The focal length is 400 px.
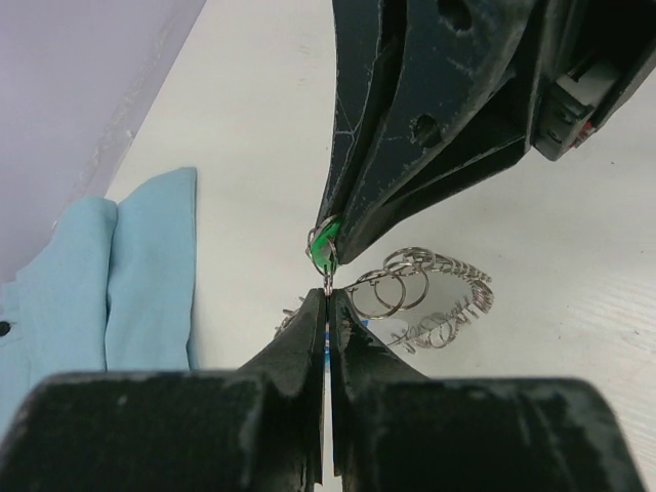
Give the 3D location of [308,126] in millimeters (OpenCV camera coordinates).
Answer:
(-29, -132, 444)

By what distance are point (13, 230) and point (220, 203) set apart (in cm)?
29.1

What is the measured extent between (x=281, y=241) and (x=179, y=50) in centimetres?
40.6

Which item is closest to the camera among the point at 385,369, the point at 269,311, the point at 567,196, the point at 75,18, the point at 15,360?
the point at 385,369

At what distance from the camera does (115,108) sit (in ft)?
1.905

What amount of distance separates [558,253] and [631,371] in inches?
3.50

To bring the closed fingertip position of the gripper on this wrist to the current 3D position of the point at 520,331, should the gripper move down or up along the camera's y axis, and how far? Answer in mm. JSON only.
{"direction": "down", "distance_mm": 44}

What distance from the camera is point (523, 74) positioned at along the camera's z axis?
0.269 feet

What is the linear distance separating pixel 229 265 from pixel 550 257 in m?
0.304

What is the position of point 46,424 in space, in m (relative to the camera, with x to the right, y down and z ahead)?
(-0.023, 0.014, 0.031)

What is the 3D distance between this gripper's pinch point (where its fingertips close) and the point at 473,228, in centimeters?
21.6

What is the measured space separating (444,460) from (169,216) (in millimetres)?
487

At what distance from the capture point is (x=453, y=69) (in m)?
0.071

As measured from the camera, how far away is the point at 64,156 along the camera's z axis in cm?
54.1

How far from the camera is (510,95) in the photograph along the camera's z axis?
0.321ft

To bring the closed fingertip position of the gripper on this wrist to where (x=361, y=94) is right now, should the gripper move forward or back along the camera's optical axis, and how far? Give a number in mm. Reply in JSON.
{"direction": "back", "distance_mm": 48}

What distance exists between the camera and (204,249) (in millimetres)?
451

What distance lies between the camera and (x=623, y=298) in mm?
269

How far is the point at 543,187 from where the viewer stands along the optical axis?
315mm

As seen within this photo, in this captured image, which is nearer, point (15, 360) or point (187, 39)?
point (15, 360)

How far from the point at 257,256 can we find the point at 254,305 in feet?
0.170

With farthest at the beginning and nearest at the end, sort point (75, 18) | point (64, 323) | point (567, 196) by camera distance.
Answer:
point (75, 18), point (64, 323), point (567, 196)

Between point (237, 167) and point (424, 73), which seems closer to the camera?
point (424, 73)

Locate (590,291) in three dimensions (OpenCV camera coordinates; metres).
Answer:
(0.180, 0.033, 0.279)

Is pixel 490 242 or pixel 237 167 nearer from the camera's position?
pixel 490 242

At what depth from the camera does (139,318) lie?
0.410 metres

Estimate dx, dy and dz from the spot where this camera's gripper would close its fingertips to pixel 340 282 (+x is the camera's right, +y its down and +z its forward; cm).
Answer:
(0.8, 1.5, 21.5)
